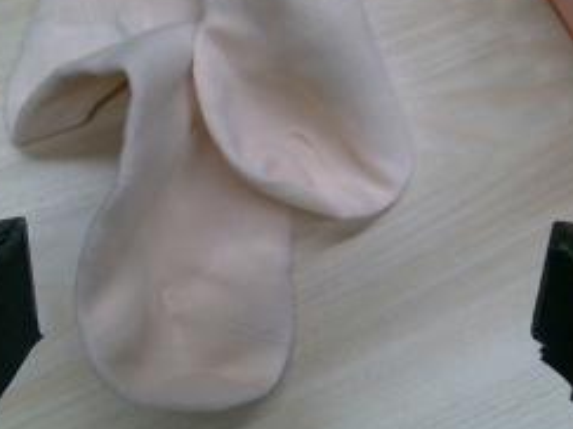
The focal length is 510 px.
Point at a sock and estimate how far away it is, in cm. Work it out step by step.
Position in the image: (298, 102)
Endpoints: (201, 99), (370, 39)
Apparent span = sqrt((370 - 201)^2 + (99 - 39)^2) = 179 px
Physical span: about 6.1 cm
Distance from the camera = focal length * physical span / apparent span = 510 * 6.1 / 179 = 17.4 cm
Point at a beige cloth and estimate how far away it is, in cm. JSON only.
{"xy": [229, 38], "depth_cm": 16.9}
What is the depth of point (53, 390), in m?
0.157
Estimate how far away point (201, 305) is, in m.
0.163
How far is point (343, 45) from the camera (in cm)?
16.7
